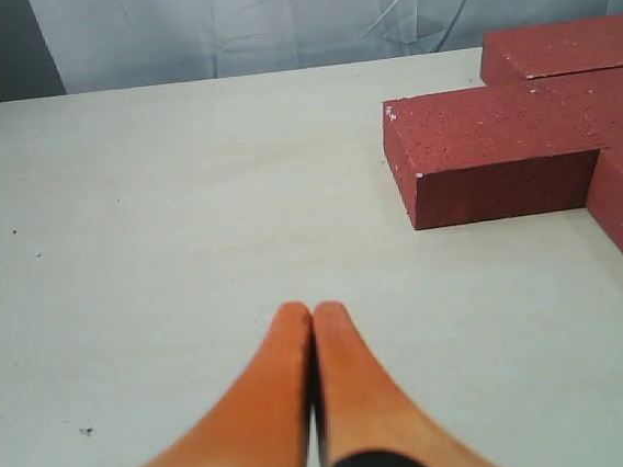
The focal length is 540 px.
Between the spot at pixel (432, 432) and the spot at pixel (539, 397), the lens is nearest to the spot at pixel (432, 432).
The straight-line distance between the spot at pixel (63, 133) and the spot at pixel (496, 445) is 0.530 m.
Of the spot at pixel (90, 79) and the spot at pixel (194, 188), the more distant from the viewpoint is the spot at pixel (90, 79).
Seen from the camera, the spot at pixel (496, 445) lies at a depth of 0.277 m.
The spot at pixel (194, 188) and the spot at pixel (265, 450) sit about 0.434 m from each other.
